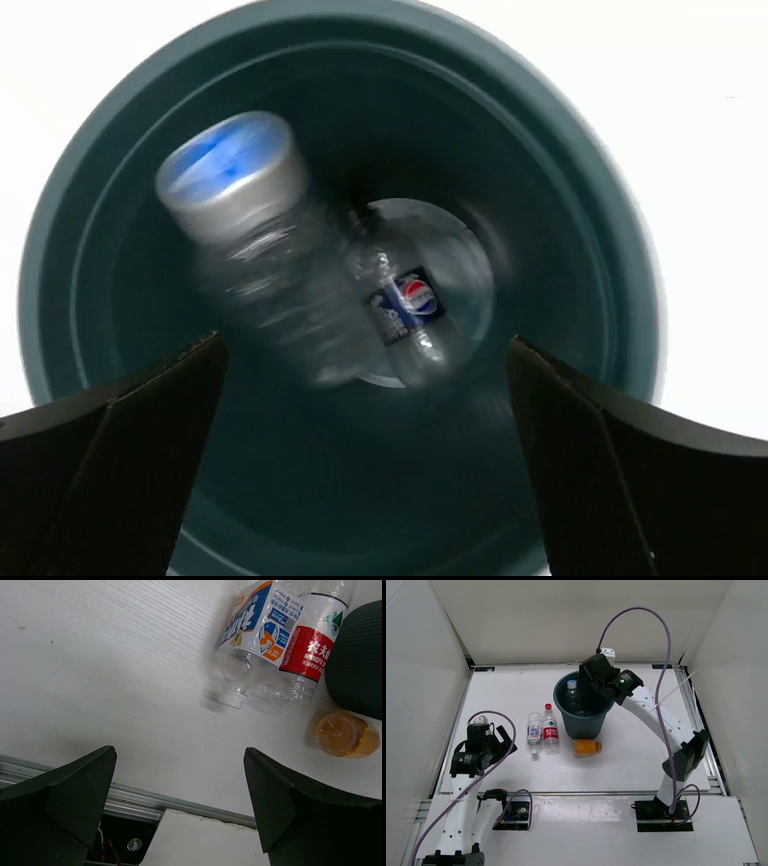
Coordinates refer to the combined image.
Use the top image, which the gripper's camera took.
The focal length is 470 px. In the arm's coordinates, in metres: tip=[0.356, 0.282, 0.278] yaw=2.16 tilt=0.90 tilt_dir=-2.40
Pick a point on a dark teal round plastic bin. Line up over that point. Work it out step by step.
Dark teal round plastic bin: pixel (577, 180)
Going straight down, the gripper lands at: (431, 314)
Offset right in the picture ≈ 0.068 m
Offset up in the picture ≈ 0.055 m
Picture right, in the arm's axes = (cos(yaw), sin(yaw)) = (cos(2.16), sin(2.16)) = (-0.556, 0.831)
Picture up, in the arm's axes = (-sin(yaw), cos(yaw)) = (-0.831, -0.556)
Move = offset right × picture right + offset up × picture up = 0.068 × (-0.556, 0.831) + 0.055 × (-0.831, -0.556) = (-0.084, 0.026) m
Target = tip + move = (0.356, 0.282) + (-0.084, 0.026) = (0.272, 0.308) m
Length of the move = √((-0.084)² + 0.026²) = 0.088 m
Lined up to begin with (within 0.02 m)? 0.088 ≥ 0.02, so no
